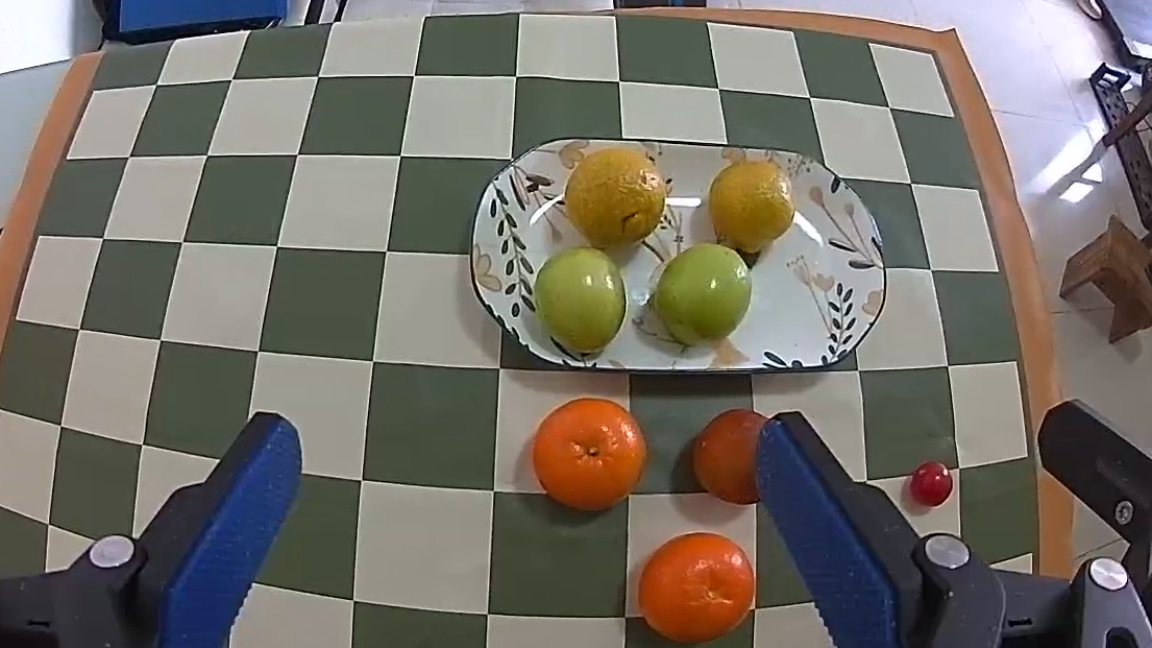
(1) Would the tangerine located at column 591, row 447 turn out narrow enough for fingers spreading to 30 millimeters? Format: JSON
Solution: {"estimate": false}
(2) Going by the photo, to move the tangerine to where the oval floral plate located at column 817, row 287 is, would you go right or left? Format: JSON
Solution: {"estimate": "right"}
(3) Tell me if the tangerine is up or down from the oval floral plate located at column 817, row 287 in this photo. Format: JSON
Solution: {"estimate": "down"}
